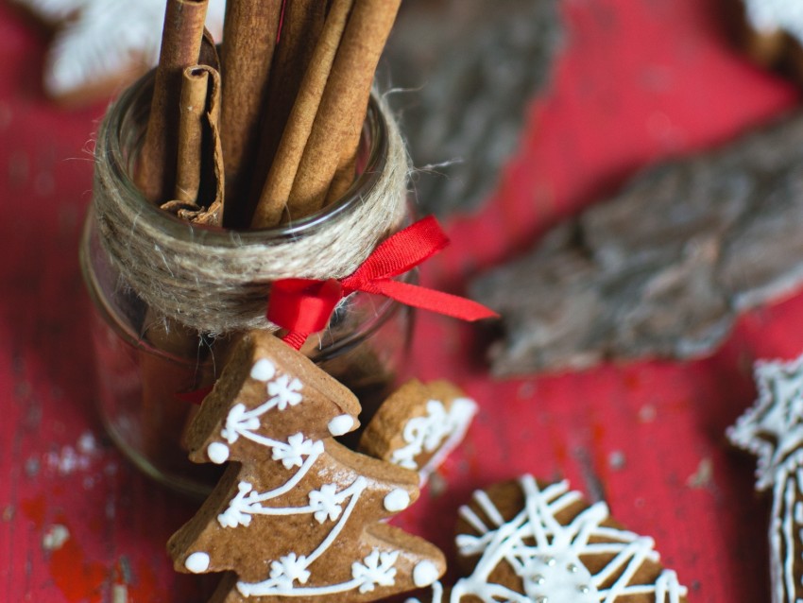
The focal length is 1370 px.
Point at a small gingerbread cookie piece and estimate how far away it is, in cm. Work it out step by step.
Pixel: (418, 425)
Edges: (365, 453), (470, 399)
Span in pixels = √((470 − 365)² + (453 − 399)²) = 118 px
True span ≈ 2.9 cm
Distance = focal length × true span / span in pixels = 1370 × 2.9 / 118 = 33.7 cm
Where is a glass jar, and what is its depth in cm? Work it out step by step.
Pixel: (196, 359)
Edges: (97, 376), (412, 274)
Span in pixels = √((412 − 97)² + (376 − 274)²) = 331 px
True span ≈ 8.0 cm
Distance = focal length × true span / span in pixels = 1370 × 8.0 / 331 = 33.1 cm
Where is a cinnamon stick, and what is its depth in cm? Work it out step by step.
Pixel: (199, 150)
Edges: (197, 222), (201, 65)
Span in pixels = √((201 − 197)² + (222 − 65)²) = 157 px
True span ≈ 3.4 cm
Distance = focal length × true span / span in pixels = 1370 × 3.4 / 157 = 29.7 cm
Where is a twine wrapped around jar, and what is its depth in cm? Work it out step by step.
Pixel: (234, 257)
Edges: (104, 246), (404, 215)
Span in pixels = √((404 − 104)² + (246 − 215)²) = 302 px
True span ≈ 6.6 cm
Distance = focal length × true span / span in pixels = 1370 × 6.6 / 302 = 29.9 cm
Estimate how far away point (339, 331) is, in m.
0.33
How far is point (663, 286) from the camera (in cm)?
39.9
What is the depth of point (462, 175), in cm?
42.9
